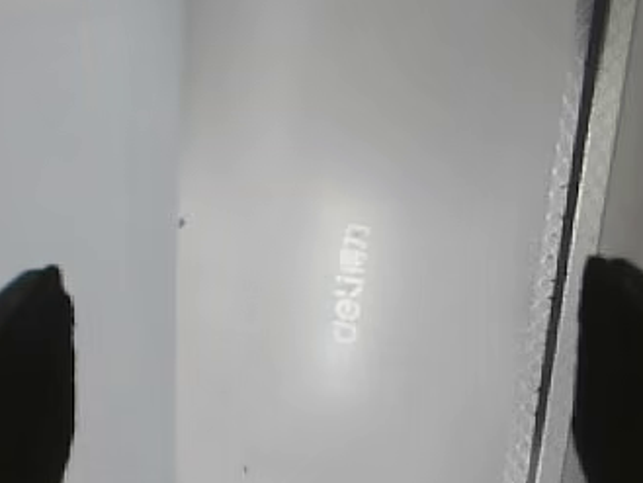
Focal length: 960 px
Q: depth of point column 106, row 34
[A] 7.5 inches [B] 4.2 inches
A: [A] 7.5 inches
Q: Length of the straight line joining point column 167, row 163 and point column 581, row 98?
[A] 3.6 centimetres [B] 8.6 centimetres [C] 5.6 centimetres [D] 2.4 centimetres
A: [B] 8.6 centimetres
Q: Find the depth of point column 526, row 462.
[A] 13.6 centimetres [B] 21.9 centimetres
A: [B] 21.9 centimetres
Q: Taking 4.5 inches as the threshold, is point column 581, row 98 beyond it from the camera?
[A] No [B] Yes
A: [B] Yes
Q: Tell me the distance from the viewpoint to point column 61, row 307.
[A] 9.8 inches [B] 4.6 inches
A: [B] 4.6 inches
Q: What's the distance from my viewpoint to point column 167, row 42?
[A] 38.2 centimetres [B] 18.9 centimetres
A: [B] 18.9 centimetres
